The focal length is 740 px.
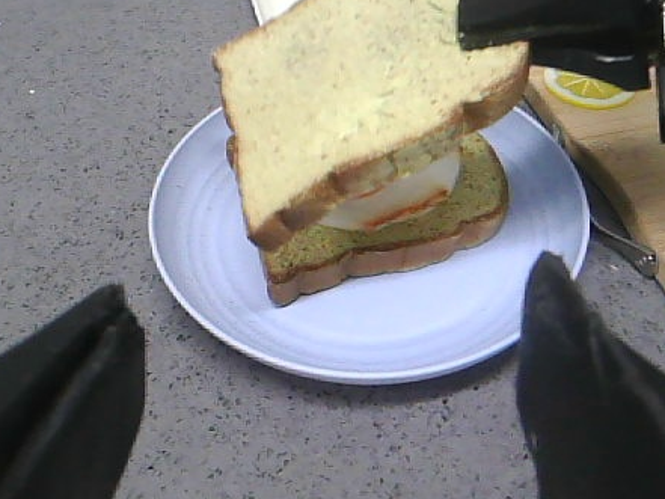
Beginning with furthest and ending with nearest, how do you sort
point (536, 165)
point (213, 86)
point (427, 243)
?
point (213, 86) > point (536, 165) > point (427, 243)

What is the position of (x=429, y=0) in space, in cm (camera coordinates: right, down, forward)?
(4.1, -10.6, 30.6)

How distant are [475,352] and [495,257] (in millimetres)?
76

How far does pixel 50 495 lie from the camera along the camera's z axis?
85mm

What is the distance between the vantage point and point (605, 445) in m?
0.090

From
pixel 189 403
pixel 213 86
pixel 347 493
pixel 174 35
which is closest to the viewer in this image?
pixel 347 493

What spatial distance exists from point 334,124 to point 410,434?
13.7 centimetres

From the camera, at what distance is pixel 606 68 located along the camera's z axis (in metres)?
0.284

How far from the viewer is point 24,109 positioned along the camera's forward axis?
49.3cm

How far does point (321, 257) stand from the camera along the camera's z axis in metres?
0.365

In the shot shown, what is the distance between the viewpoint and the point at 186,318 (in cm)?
37.4

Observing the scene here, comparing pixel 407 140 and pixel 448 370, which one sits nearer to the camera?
pixel 407 140

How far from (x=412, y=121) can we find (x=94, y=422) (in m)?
0.216

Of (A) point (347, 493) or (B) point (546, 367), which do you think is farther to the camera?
(A) point (347, 493)

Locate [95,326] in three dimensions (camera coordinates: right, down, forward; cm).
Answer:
(-3.0, 1.0, 9.7)

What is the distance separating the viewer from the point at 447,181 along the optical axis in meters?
0.380

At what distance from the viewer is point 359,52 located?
311mm

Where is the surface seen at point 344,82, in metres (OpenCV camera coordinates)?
(0.005, -0.071, 0.308)

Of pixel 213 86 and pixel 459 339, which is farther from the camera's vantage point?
pixel 213 86

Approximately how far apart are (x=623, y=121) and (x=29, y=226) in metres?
0.351

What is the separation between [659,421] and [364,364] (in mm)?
263

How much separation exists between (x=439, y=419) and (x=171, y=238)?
0.160 meters

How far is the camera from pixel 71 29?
0.561 meters
